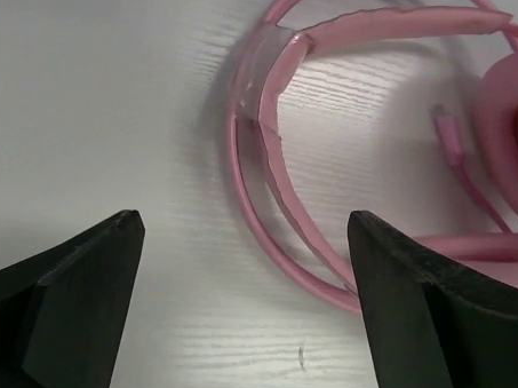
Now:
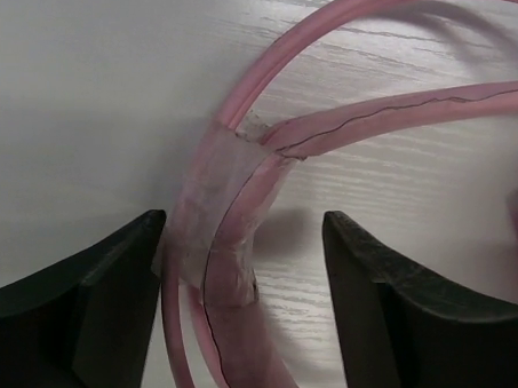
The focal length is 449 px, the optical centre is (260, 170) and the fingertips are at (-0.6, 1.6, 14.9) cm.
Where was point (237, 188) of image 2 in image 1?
[278, 51]
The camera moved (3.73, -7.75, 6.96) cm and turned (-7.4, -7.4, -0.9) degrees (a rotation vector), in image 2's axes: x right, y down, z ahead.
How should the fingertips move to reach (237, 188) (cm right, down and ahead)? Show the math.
Match in image 1: (278, 51)
Lens distortion: small
Corrected for the turn = (278, 51) rotated by (7.4, 7.4, 0.9) degrees = (341, -15)
Shift in y = -15 - 188 = -203 px
Pixels from centre = -15 - 170 = -185 px
Depth = (focal length * move down - pixels from centre * move ahead) / shift = (449 * (-7.75) - (-185) * 6.96) / (-203) = (-3479.75 - (-1287.6)) / (-203) = -2192.15 / (-203) = 10.8 cm
Right of the camera = (x - centre x) * depth / focal length = (237 - 260) * 10.8 / 449 = -0.6 cm
Down from the camera = (y - centre y) * depth / focal length = (188 - 170) * 10.8 / 449 = 0.4 cm
From the fingertips = (right, down, depth) - fingertips = (-0.6, 0.4, 10.8) - (-0.6, 1.6, 14.9) = (0.0, -1.2, -4.1) cm
Between the fingers? no
